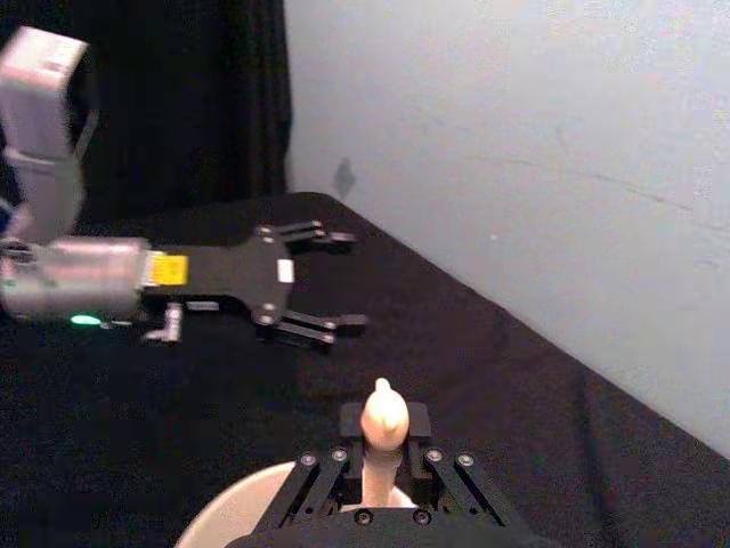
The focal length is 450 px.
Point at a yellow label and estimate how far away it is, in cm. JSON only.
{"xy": [168, 267], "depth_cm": 29.6}
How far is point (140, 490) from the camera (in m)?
0.30
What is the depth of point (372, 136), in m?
0.67
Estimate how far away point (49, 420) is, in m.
0.35
